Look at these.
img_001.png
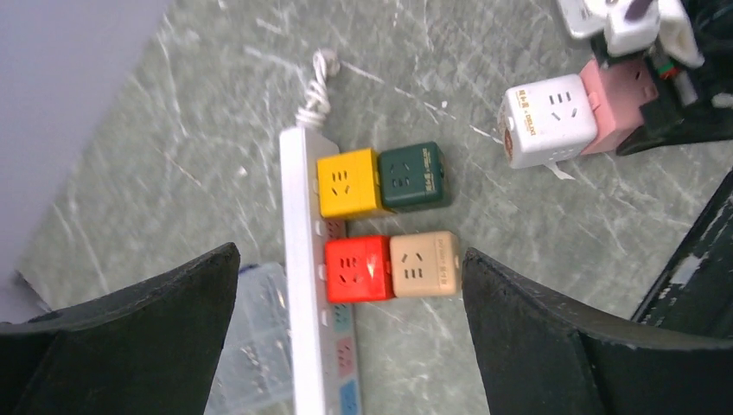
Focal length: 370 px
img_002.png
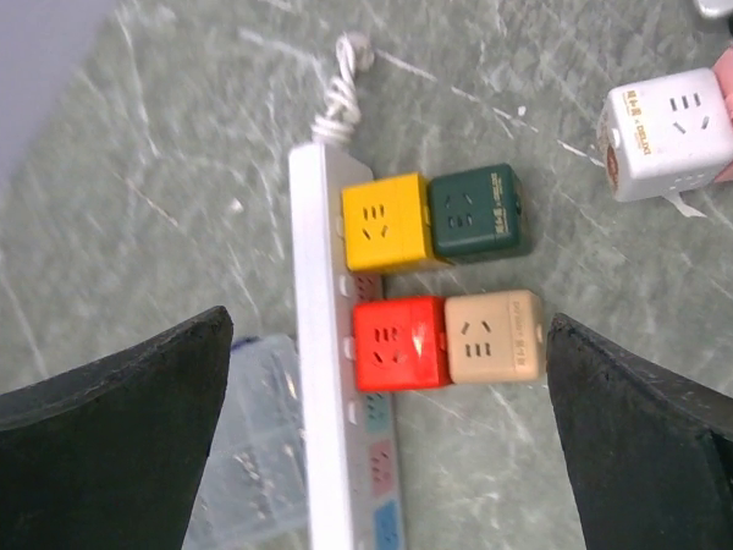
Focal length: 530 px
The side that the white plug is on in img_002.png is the right.
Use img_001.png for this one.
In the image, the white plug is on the right.
